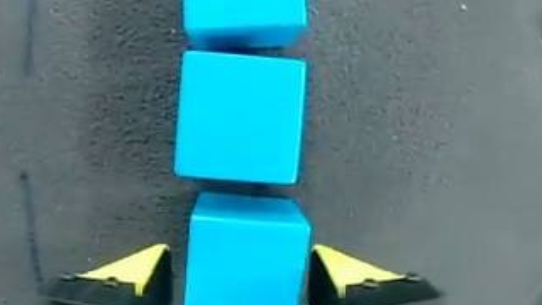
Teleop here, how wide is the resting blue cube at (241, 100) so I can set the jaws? approx. 2.9 cm
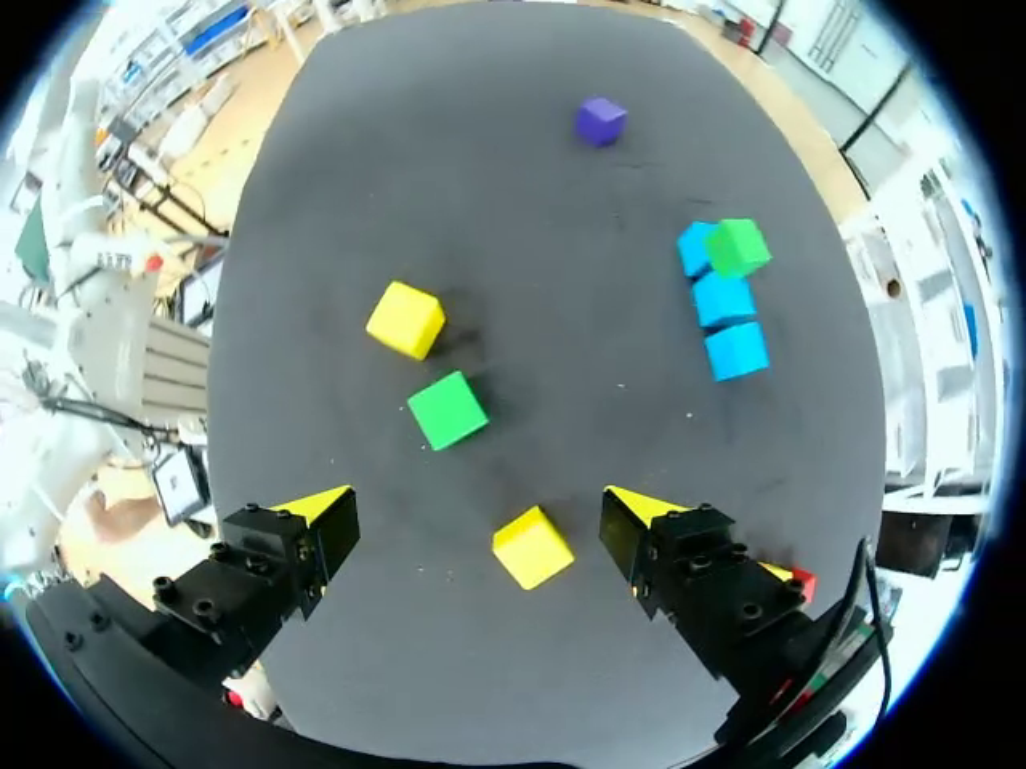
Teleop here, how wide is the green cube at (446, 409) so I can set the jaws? approx. 3.0 cm
